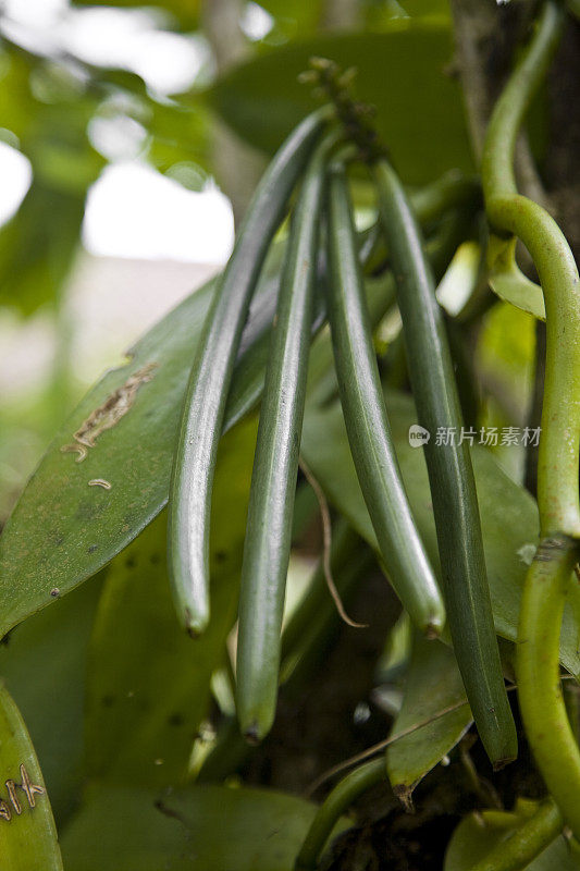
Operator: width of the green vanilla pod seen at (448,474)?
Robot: approx. 1.0 cm
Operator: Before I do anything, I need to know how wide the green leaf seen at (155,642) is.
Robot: approx. 4.3 cm
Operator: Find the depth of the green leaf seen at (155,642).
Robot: approx. 38.1 cm
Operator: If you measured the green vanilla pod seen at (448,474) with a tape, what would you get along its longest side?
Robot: approx. 15.8 cm
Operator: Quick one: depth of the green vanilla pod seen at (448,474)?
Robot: approx. 30.4 cm
